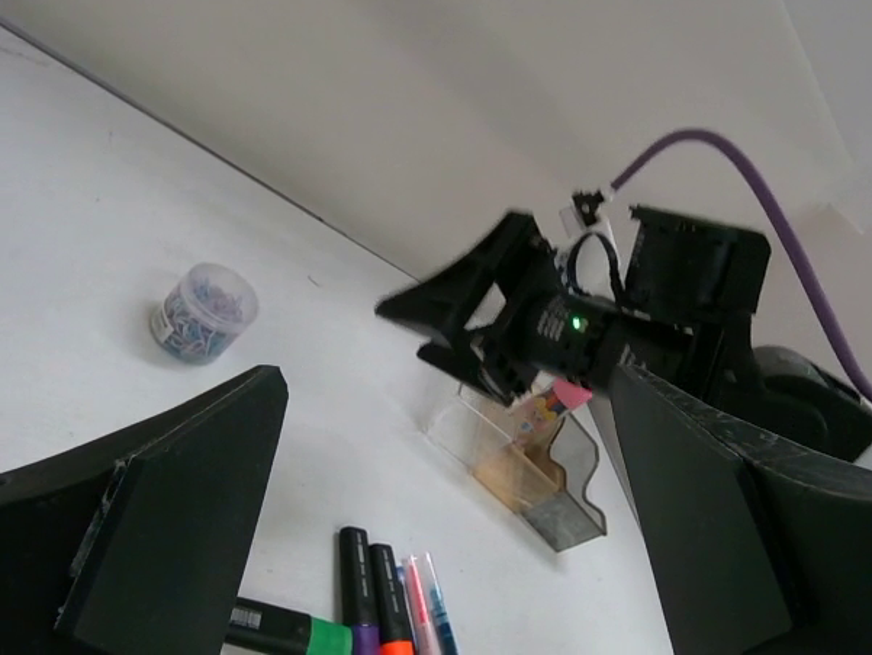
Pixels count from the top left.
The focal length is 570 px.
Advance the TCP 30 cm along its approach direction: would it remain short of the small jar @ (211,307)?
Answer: No
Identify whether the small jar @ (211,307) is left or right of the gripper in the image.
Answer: left
